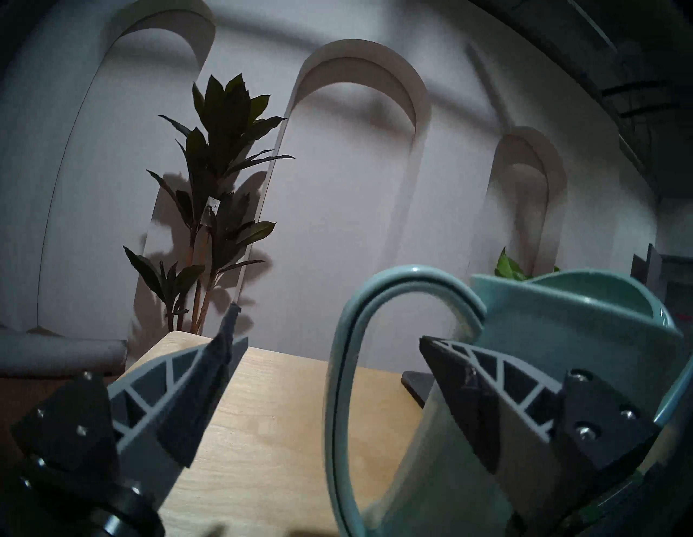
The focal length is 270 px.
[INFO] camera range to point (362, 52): 1515 millimetres.
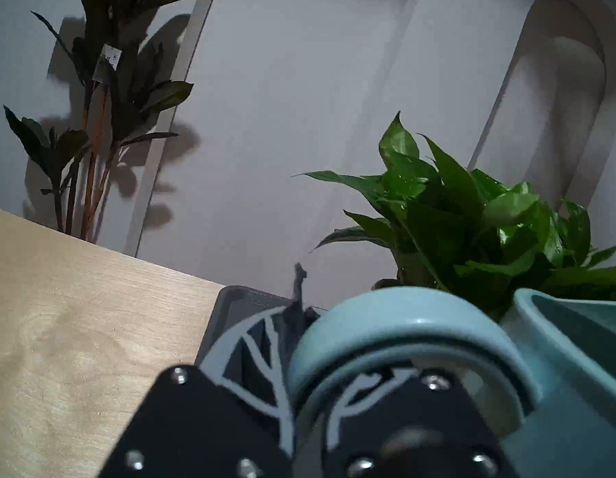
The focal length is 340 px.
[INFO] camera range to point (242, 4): 1365 millimetres.
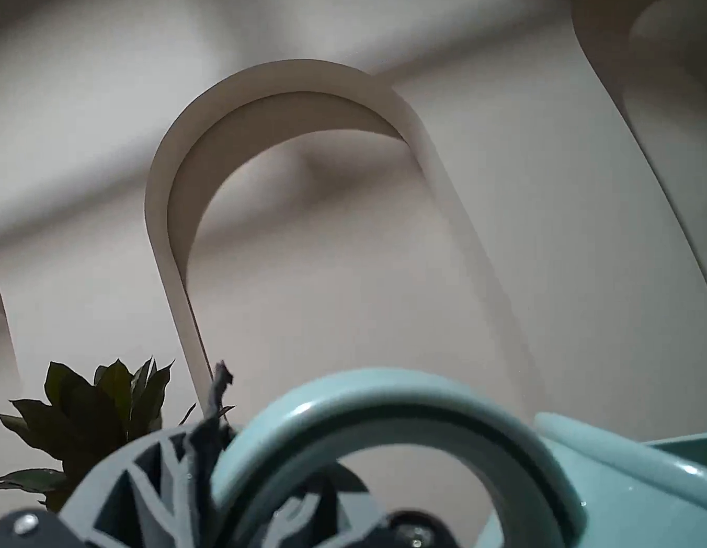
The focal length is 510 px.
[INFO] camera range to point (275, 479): 94 millimetres.
